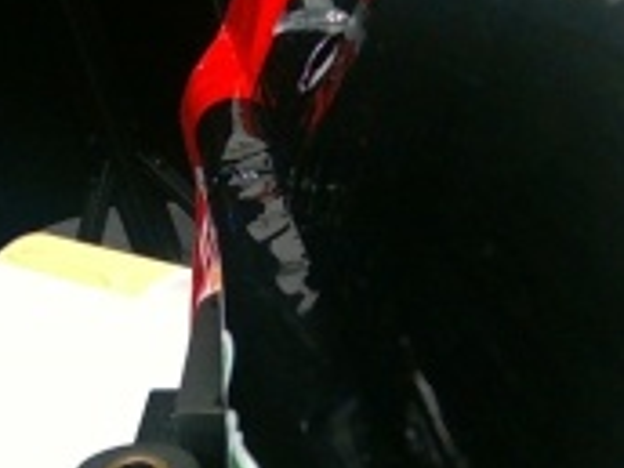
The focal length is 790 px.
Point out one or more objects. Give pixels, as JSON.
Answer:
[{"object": "crinkled packet", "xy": [527, 284]}]

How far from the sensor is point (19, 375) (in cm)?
54.1

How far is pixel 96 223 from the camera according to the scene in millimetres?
1575

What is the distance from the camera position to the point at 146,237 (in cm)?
159.5

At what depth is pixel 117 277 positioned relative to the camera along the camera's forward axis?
0.625 m
